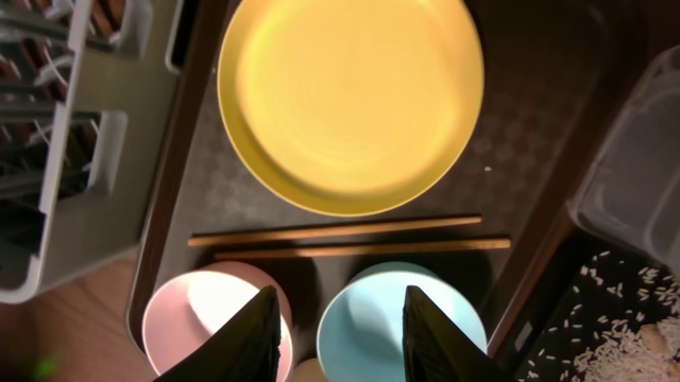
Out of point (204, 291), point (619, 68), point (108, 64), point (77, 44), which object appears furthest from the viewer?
point (204, 291)

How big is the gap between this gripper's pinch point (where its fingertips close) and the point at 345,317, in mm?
208

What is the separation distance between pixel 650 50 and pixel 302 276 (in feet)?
0.988

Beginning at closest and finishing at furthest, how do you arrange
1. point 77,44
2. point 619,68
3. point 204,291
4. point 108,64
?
point 77,44, point 108,64, point 619,68, point 204,291

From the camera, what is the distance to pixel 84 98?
0.614 ft

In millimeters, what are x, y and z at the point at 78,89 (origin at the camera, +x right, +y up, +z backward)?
(-137, 53, -181)

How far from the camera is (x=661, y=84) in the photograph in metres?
0.226

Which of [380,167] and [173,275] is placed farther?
[173,275]

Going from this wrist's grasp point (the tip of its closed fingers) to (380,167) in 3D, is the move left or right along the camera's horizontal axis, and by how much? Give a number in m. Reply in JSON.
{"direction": "right", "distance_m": 0.034}

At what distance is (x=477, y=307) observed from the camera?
0.282 meters

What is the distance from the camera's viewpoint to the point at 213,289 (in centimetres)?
29.8

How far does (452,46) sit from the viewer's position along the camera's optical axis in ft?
0.771

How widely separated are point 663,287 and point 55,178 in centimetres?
42.3

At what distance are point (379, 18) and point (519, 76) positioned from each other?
10.8 centimetres

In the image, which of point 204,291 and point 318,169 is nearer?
point 318,169

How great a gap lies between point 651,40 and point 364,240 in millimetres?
242

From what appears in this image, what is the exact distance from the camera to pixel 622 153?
9.38 inches

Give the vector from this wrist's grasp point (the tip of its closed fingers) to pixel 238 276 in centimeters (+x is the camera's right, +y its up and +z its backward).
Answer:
(-7.3, -3.0, -16.3)

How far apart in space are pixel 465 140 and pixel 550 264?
12.6cm

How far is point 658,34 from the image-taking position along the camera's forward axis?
230 mm

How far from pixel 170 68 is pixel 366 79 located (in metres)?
0.140

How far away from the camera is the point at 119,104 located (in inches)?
8.39

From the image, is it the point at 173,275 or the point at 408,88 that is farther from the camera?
the point at 173,275

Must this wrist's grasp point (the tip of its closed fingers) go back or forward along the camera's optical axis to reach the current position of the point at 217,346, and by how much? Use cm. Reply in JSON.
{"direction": "back", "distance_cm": 2.8}

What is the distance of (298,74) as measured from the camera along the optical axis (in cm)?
25.7

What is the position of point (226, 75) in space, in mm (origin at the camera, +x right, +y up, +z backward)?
(-80, 83, -251)

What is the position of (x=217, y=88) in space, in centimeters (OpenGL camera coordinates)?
(-9.4, 7.9, -26.9)
